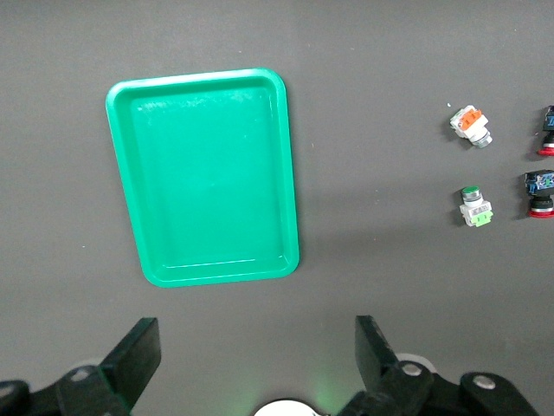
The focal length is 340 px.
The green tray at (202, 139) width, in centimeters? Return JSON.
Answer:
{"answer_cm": 26.3}
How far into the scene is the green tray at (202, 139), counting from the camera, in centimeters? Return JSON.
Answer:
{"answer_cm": 52.7}
